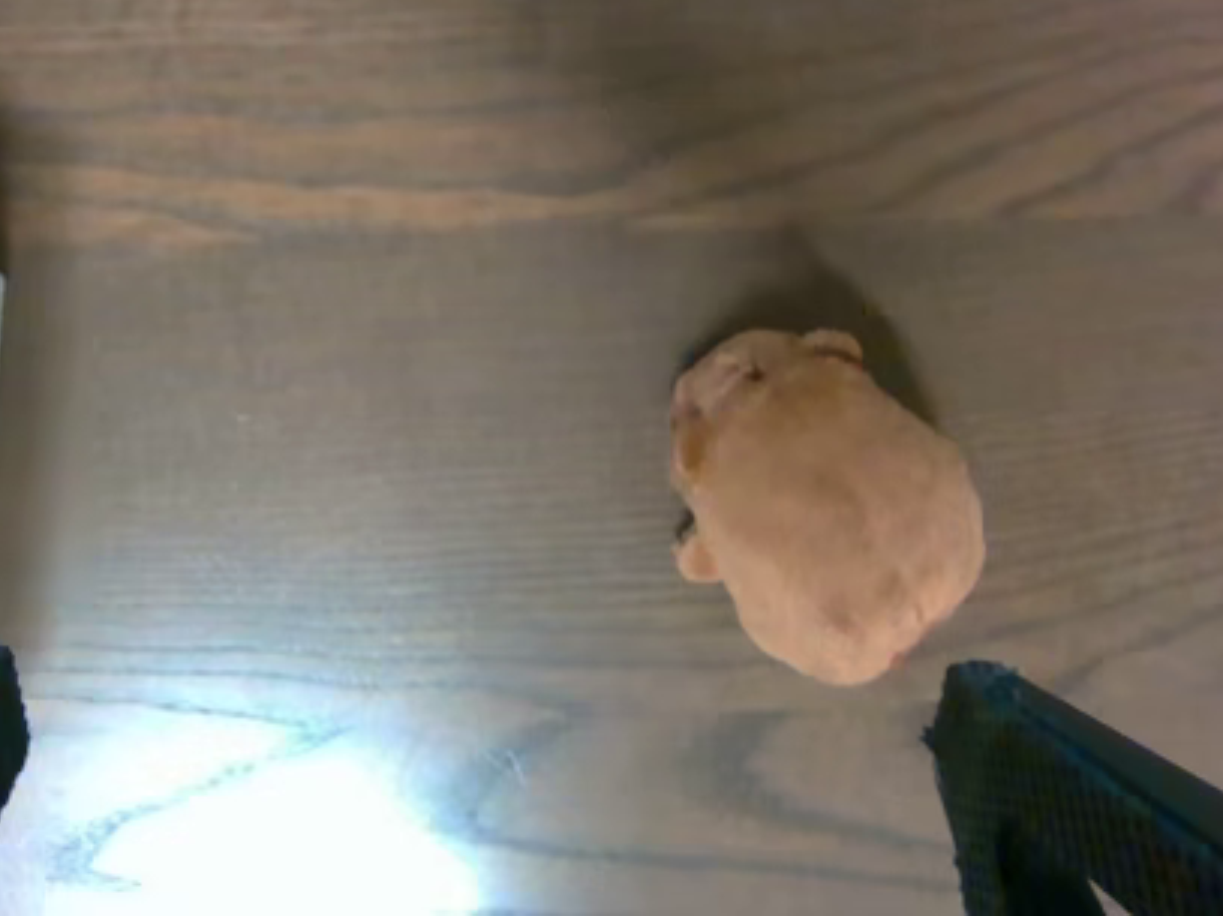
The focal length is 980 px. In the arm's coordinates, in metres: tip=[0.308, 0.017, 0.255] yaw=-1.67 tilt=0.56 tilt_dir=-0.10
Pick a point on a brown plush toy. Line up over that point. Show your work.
Brown plush toy: pixel (821, 482)
Going straight down, the gripper lands at: (470, 563)
Gap right in the image ≈ 0.103 m
Gap up in the image ≈ 0.029 m
Image right, in the arm's axes = (cos(yaw), sin(yaw)) = (cos(-1.67), sin(-1.67)) = (-0.099, -0.995)
Image up, in the arm's axes = (-sin(yaw), cos(yaw)) = (0.995, -0.099)
Move = gap right × image right + gap up × image up = 0.103 × (-0.099, -0.995) + 0.029 × (0.995, -0.099) = (0.019, -0.105) m
Goal = tip + move = (0.308, 0.017) + (0.019, -0.105) = (0.327, -0.088) m
Length of the move = √(0.019² + (-0.105)²) = 0.107 m
Lined up to begin with (within 0.02 m)? 0.107 ≥ 0.02, so no
